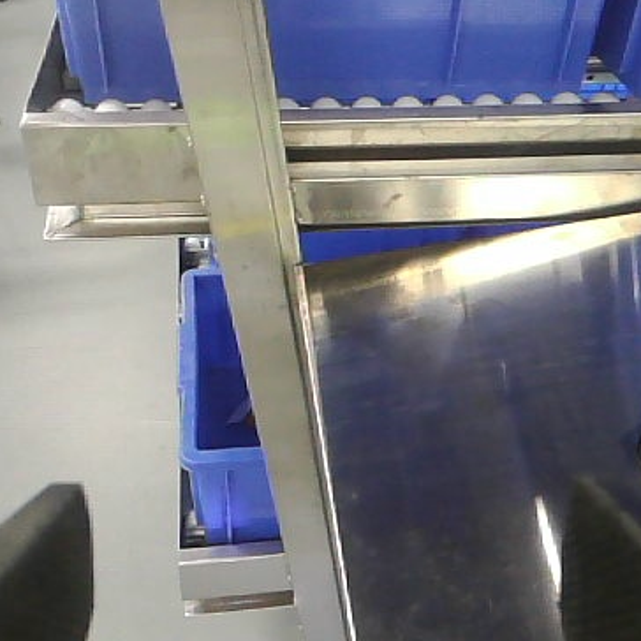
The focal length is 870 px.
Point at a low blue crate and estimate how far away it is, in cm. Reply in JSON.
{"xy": [221, 455], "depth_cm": 96.7}
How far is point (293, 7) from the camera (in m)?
0.701
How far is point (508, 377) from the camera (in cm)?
56.1
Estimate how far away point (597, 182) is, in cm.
68.1
